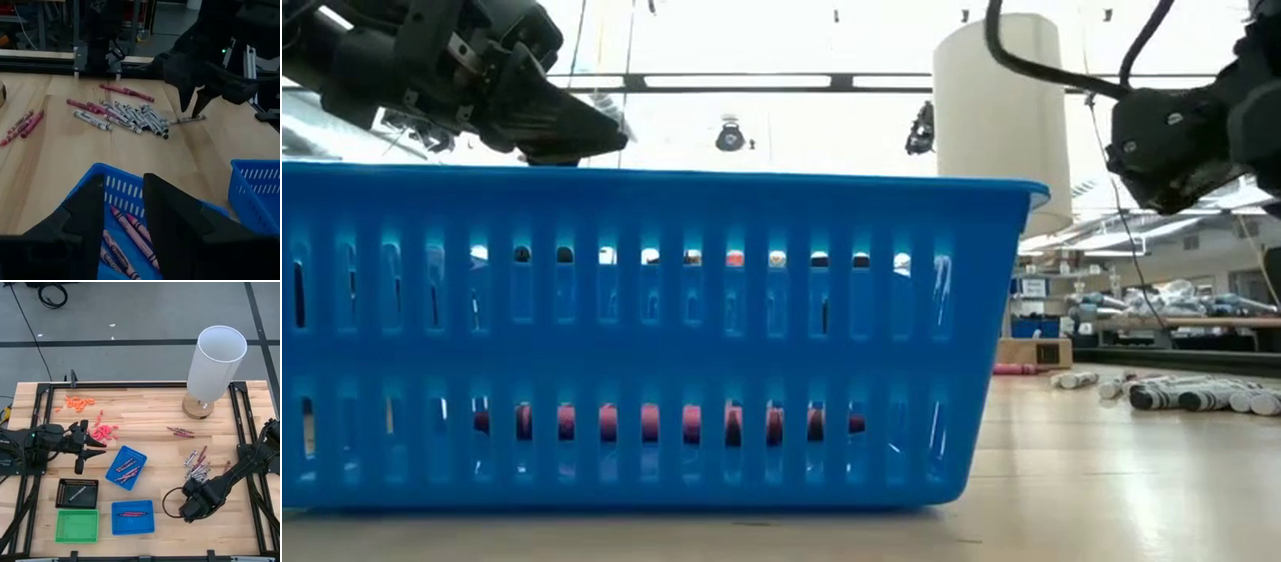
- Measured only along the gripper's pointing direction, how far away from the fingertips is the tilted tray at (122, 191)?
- ~16.2 cm
